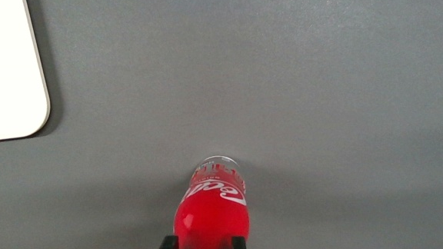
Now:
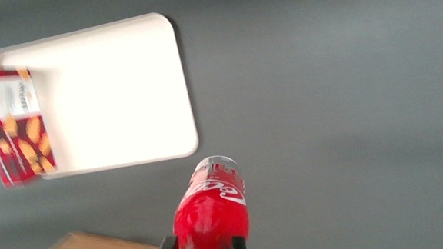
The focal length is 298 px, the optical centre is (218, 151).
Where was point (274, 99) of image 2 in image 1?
[195, 23]
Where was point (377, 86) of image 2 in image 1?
[393, 10]
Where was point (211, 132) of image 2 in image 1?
[73, 83]
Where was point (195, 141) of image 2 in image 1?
[41, 100]
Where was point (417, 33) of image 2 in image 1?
out of view
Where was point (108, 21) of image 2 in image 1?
out of view
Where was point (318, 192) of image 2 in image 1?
[273, 214]
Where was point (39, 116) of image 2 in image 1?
out of view
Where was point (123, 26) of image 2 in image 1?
out of view
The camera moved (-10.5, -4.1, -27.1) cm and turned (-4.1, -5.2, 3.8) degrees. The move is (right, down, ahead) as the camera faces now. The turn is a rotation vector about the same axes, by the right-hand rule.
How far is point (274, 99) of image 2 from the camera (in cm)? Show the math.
Same point in image 1: (195, 23)
Lens distortion: small
Without the rotation = (195, 23) rotated by (4.1, 5.2, -3.8) degrees = (212, -2)
Disparity in y = -2 - 99 = -101 px
Pixels from centre = -2 - 151 = -153 px
Depth = (focal length · move down - pixels from centre · move ahead) / disparity = (298 · (-4.1) - (-153) · (-27.1)) / (-101) = (-1221.8 - 4146.3) / (-101) = -5368.1 / (-101) = 53.1 cm
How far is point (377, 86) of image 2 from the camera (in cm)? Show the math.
Same point in image 1: (393, 10)
Lens distortion: small
Without the rotation = (393, 10) rotated by (4.1, 5.2, -3.8) degrees = (428, -40)
Disparity in y = -40 - 86 = -126 px
Pixels from centre = -40 - 151 = -191 px
Depth = (focal length · move down - pixels from centre · move ahead) / disparity = (298 · (-4.1) - (-191) · (-27.1)) / (-126) = (-1221.8 - 5176.1) / (-126) = -6397.9 / (-126) = 50.8 cm
